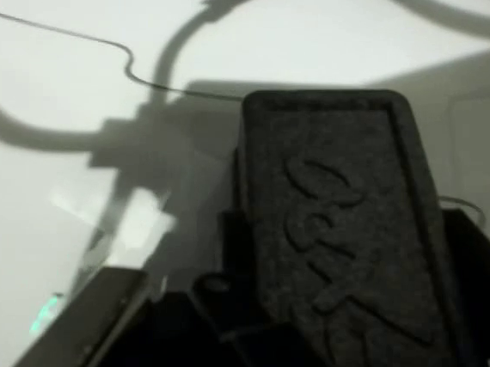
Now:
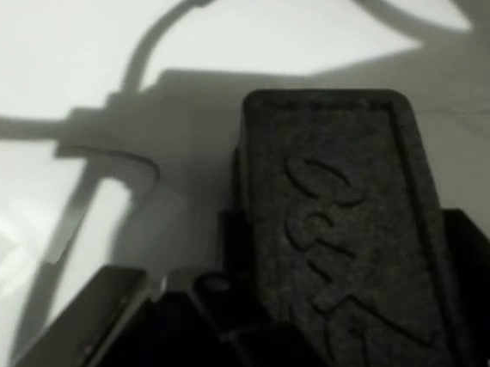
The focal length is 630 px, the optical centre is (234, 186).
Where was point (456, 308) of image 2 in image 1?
on the gripper
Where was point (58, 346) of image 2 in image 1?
on the gripper
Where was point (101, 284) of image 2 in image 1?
on the gripper
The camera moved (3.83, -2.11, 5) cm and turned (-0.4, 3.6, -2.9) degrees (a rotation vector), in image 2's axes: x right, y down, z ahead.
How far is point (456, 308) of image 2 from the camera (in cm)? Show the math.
Match in image 1: it moves with the camera, so can't triangulate
Estimated depth ~ 13.6 cm
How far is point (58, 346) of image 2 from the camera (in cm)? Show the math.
Match in image 1: it moves with the camera, so can't triangulate
Estimated depth ~ 10.2 cm
